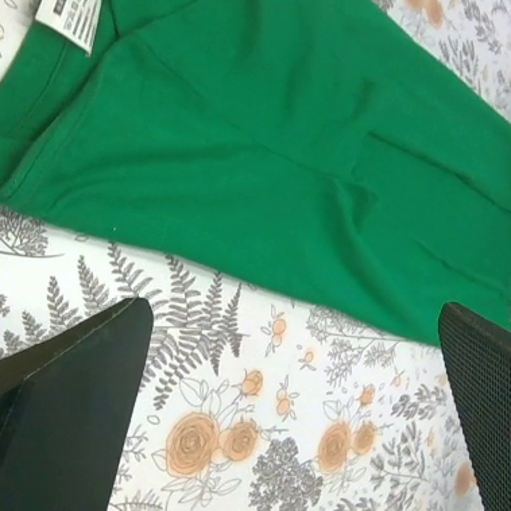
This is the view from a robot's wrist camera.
Identify the direction, left or right, in which the white tag must move to be horizontally centred in the picture.
right
which direction should the gripper slide sideways so it gets closer to the green t-shirt at 250,126?
left
On screen, must the white tag move down or up to reach the green t-shirt at 250,126?
down
